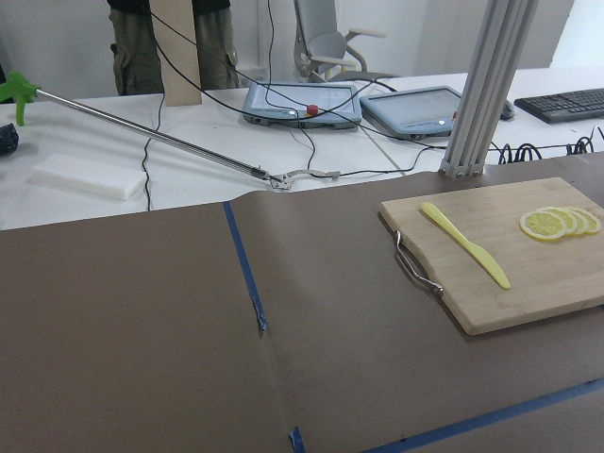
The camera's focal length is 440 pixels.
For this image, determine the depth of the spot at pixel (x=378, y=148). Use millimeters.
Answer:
1023 millimeters
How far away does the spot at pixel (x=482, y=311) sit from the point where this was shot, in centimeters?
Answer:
48.3 centimeters
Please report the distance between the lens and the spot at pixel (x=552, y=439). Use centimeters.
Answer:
39.2 centimeters
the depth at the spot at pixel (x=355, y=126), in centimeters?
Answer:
109.8 centimeters
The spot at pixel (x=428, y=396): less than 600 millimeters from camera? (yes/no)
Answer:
yes
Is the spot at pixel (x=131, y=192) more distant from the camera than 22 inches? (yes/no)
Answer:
yes
